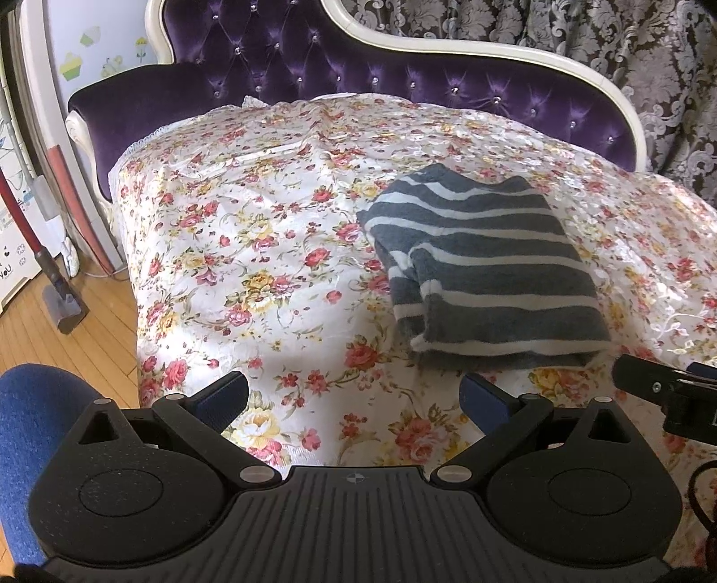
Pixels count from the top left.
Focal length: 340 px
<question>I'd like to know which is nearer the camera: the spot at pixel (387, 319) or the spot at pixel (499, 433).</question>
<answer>the spot at pixel (499, 433)</answer>
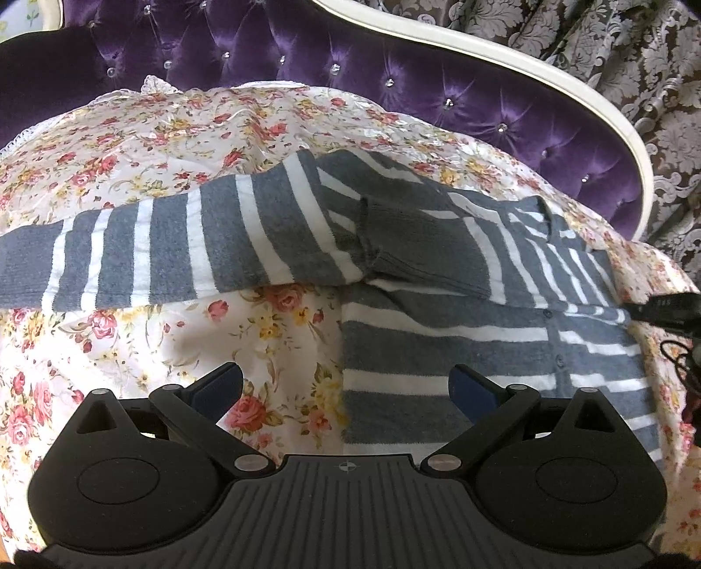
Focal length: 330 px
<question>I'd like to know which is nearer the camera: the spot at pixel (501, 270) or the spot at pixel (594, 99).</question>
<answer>the spot at pixel (501, 270)</answer>
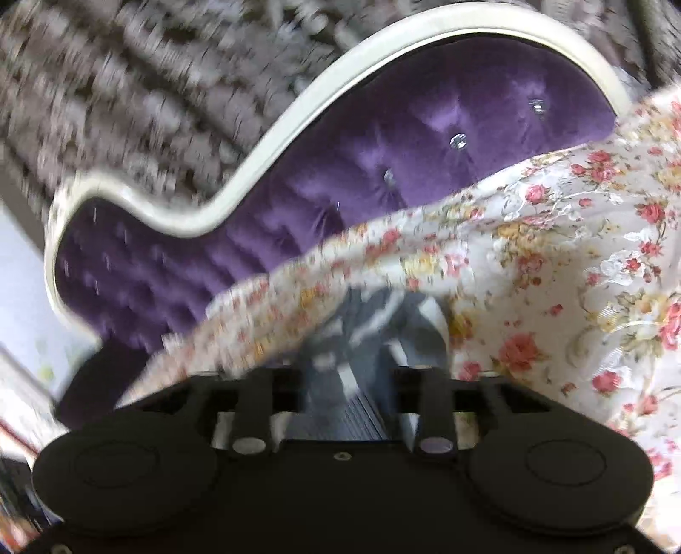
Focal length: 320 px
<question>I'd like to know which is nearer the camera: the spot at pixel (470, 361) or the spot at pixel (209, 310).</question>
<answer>the spot at pixel (470, 361)</answer>
